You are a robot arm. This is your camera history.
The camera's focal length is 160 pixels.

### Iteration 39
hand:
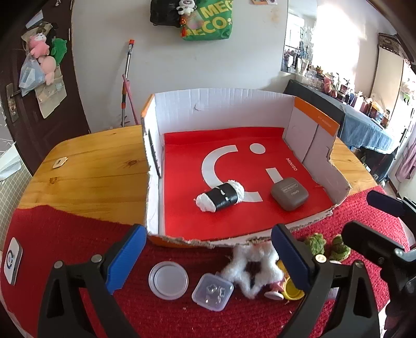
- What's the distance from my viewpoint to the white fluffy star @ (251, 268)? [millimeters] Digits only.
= 143

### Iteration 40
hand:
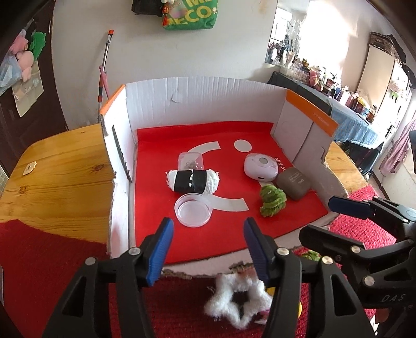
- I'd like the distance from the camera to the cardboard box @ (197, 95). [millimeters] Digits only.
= 222

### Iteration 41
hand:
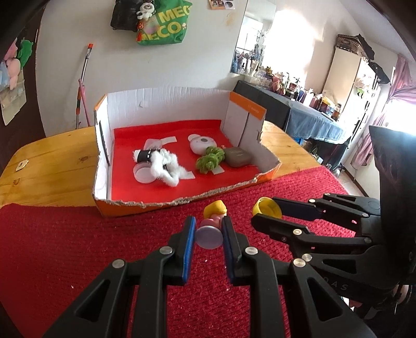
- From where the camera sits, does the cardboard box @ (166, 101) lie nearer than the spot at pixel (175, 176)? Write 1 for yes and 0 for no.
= 0
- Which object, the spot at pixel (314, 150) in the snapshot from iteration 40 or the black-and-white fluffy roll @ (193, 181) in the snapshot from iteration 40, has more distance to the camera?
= spot at pixel (314, 150) in the snapshot from iteration 40
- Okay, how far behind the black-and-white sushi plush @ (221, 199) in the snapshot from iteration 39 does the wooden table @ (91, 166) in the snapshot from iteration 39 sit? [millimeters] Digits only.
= 80
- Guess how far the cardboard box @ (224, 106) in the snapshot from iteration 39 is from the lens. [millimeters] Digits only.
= 272
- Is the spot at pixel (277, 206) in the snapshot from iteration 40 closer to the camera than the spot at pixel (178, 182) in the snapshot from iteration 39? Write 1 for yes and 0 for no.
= 1
